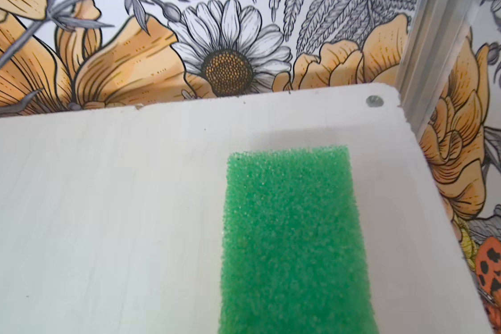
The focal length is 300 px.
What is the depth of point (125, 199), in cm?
18.0
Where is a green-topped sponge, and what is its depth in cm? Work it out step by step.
Position in the image: (299, 277)
Edge pixels: (221, 280), (367, 270)
Size in the image = √((367 - 221)² + (280 - 270)²) = 146 px
Physical size ≈ 6.3 cm
Depth = focal length × physical size / size in the image = 300 × 6.3 / 146 = 12.9 cm
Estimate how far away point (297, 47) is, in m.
0.315
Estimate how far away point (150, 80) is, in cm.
32.4
